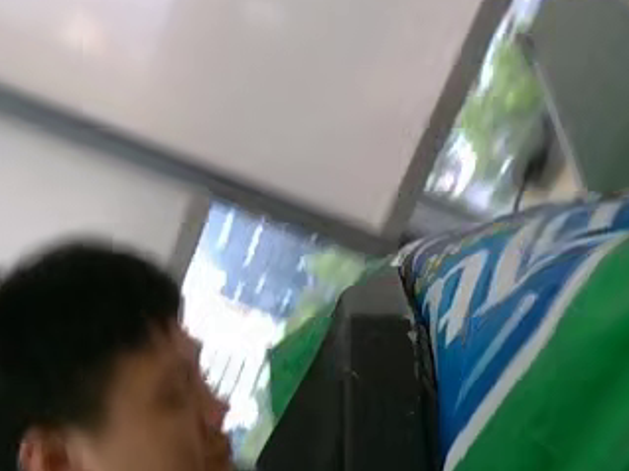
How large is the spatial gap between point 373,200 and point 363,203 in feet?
0.046

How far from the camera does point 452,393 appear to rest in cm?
6.8

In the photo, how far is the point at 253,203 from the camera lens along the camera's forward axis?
101.2 centimetres

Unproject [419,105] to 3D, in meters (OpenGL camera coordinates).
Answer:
(0.132, 0.162, -0.968)

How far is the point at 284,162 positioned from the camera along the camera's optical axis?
101.5cm

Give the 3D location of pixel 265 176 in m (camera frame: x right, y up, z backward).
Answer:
(-0.063, 0.077, -1.024)

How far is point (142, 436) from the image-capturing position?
56.4 cm

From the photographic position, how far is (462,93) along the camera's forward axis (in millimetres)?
958

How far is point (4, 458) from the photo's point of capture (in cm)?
56.2

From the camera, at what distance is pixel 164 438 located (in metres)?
0.569

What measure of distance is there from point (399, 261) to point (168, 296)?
519 mm

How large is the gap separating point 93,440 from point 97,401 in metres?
0.029

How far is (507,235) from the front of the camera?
0.284ft

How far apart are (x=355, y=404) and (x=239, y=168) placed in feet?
3.161

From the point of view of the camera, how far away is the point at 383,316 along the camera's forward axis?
0.081 m

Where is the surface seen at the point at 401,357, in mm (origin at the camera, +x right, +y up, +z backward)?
(8, -12, -74)
